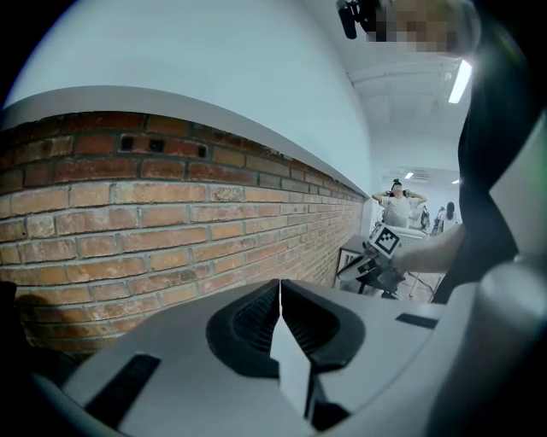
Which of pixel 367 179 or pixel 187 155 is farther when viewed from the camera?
pixel 367 179

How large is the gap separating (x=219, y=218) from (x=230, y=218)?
0.038m

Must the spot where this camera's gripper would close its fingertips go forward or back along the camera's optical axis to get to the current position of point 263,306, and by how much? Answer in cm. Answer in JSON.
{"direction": "back", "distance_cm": 2.6}

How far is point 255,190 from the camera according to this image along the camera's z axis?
18.26 inches

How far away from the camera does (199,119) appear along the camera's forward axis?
0.769 feet

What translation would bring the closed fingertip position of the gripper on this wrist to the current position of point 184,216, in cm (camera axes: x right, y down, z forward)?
(-25.1, -5.9, 19.3)

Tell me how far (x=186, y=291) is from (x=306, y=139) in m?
0.636

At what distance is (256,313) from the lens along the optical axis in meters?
0.078

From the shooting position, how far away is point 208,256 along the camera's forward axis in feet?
1.190

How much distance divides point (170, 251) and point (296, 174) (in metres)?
0.596

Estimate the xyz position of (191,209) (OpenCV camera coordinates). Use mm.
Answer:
(-229, -25, 314)

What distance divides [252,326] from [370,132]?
353.8cm

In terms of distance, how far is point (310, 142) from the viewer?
433 millimetres

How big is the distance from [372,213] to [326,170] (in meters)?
2.476

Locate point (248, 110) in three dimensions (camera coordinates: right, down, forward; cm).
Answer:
(-6.2, -24.6, 23.9)

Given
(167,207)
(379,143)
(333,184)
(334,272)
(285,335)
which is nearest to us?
(167,207)

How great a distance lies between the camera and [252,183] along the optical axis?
0.449 meters

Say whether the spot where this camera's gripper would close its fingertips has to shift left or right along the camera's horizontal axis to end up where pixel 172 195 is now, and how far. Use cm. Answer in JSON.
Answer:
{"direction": "left", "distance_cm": 26.9}

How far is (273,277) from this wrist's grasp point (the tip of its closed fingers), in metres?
0.543

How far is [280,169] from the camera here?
1.769ft

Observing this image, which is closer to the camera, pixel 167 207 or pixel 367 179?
pixel 167 207

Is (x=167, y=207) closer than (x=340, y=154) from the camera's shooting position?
Yes

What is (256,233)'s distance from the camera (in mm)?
491

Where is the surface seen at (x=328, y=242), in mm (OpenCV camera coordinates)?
(468, 214, 1082)

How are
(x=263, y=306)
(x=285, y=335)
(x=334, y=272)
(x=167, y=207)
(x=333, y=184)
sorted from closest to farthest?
(x=263, y=306) → (x=167, y=207) → (x=285, y=335) → (x=333, y=184) → (x=334, y=272)

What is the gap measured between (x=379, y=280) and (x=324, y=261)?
84.3 centimetres

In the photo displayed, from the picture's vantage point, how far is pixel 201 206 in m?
0.334
